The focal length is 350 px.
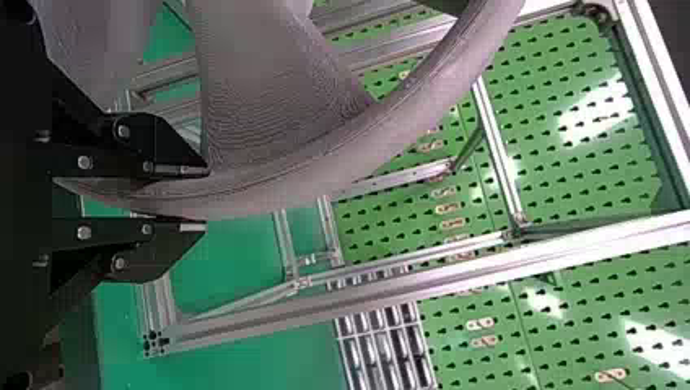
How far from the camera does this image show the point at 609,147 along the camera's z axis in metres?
1.02

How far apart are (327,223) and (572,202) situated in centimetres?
72.0

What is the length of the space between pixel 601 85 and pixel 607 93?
0.03 metres

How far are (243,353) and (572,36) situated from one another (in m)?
1.25

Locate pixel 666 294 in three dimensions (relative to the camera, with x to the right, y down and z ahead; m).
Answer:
(0.877, 0.266, 0.954)

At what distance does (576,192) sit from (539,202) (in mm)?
109

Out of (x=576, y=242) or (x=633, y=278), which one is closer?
(x=576, y=242)

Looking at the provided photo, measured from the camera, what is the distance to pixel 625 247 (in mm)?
239

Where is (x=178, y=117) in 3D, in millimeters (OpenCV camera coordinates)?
(-151, -72, 313)

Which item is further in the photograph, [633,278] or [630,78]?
[633,278]

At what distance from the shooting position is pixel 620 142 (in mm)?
1016

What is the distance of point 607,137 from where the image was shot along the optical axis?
3.357 feet

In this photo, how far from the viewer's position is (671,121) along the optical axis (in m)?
0.24

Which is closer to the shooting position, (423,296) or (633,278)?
(423,296)

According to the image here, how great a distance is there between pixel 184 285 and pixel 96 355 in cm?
11.3

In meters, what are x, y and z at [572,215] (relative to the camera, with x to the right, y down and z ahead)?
(0.657, 0.050, 1.017)

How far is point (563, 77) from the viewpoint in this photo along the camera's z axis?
41.86 inches

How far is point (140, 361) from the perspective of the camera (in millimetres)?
276

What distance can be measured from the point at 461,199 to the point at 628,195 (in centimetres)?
46.7

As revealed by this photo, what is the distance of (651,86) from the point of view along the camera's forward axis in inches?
9.74

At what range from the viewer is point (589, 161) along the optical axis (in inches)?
40.25
